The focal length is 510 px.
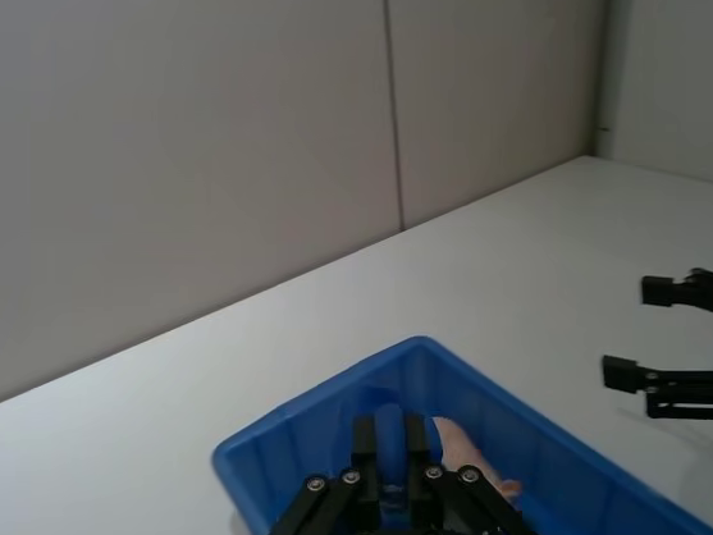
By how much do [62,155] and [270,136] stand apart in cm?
20.0

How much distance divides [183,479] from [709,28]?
0.840 meters

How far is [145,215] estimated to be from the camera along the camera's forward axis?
0.494 meters

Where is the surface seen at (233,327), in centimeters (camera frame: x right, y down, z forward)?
(-13.0, 6.3, 53.8)

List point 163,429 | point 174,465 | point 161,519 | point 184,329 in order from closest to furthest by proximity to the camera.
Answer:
point 161,519 < point 174,465 < point 163,429 < point 184,329

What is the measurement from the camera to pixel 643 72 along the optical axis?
763 mm

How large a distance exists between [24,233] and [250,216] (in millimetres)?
212

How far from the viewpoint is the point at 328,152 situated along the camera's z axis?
1.937 ft

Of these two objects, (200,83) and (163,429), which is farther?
(200,83)

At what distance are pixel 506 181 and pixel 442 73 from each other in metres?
0.232

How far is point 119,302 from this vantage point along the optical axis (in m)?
0.509

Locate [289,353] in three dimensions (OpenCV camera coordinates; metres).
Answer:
(-0.065, 0.084, 0.495)

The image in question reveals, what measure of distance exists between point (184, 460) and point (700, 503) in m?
0.365

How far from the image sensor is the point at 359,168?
624 millimetres

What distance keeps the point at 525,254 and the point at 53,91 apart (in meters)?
0.520

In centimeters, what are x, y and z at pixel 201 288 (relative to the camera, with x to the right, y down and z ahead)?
(-17.1, 2.3, 55.7)

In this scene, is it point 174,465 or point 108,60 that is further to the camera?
point 108,60

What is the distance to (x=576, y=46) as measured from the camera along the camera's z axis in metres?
0.777

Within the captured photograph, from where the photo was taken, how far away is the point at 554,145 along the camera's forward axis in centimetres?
84.4

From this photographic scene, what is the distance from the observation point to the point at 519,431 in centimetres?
31.9

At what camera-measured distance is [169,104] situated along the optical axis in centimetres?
46.9

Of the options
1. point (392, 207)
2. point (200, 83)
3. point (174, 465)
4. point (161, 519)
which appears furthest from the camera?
point (392, 207)
